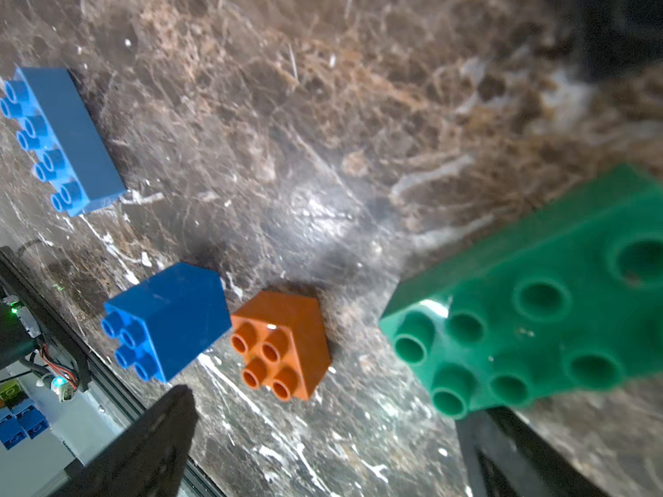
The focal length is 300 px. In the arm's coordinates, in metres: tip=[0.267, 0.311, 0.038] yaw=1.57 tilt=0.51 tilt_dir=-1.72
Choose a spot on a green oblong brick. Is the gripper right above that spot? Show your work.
Green oblong brick: pixel (570, 297)
Spot straight below the gripper: (362, 344)
Error right in the image ≈ 0.049 m
Error up in the image ≈ 0.051 m
Image right, in the arm's axes = (cos(yaw), sin(yaw)) = (cos(1.57), sin(1.57)) = (0.001, 1.000)
Image up, in the arm's axes = (-sin(yaw), cos(yaw)) = (-1.000, 0.001)
Move = error right × image right + error up × image up = 0.049 × (0.001, 1.000) + 0.051 × (-1.000, 0.001) = (-0.051, 0.049) m
Target = tip + move = (0.267, 0.311) + (-0.051, 0.049) = (0.216, 0.360) m
Distance to move = √((-0.051)² + 0.049²) = 0.071 m
Lined up (within 0.02 m)? 0.071 ≥ 0.02, so no
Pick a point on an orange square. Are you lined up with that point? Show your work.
Orange square: pixel (280, 345)
Spot straight below the gripper: (362, 344)
Error right in the image ≈ -0.024 m
Error up in the image ≈ 0.006 m
Image right, in the arm's axes = (cos(yaw), sin(yaw)) = (cos(1.57), sin(1.57)) = (0.001, 1.000)
Image up, in the arm's axes = (-sin(yaw), cos(yaw)) = (-1.000, 0.001)
Move = error right × image right + error up × image up = -0.024 × (0.001, 1.000) + 0.006 × (-1.000, 0.001) = (-0.006, -0.024) m
Target = tip + move = (0.267, 0.311) + (-0.006, -0.024) = (0.261, 0.287) m
Distance to move = √((-0.006)² + (-0.024)²) = 0.025 m
Lined up (within 0.02 m)? 0.025 ≥ 0.02, so no
